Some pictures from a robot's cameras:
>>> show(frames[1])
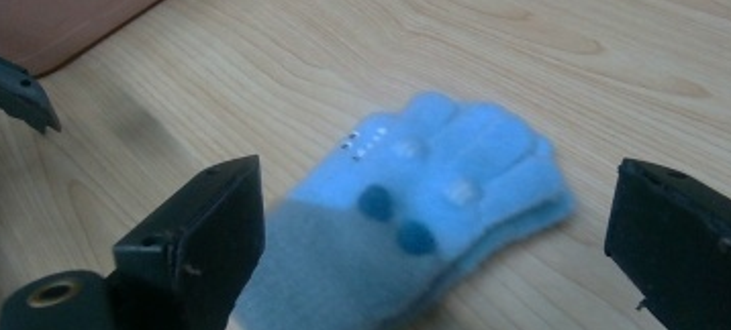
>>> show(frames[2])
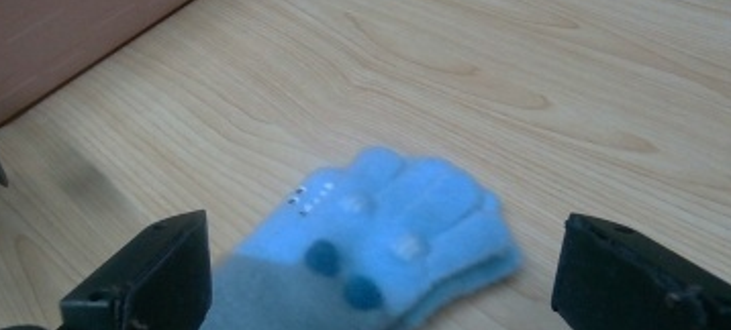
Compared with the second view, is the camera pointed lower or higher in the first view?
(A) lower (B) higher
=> A
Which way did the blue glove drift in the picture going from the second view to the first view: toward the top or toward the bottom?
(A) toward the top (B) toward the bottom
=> A
